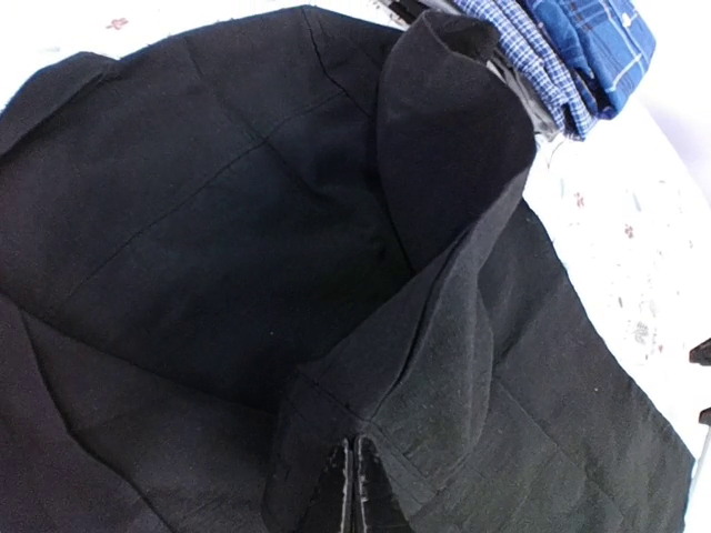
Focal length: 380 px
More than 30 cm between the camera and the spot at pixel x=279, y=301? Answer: no
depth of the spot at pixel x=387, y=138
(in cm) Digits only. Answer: 21
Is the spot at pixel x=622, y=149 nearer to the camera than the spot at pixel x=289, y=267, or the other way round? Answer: spot at pixel x=289, y=267
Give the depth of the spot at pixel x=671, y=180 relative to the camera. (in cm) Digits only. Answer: 36
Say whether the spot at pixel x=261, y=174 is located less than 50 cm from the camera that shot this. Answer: yes
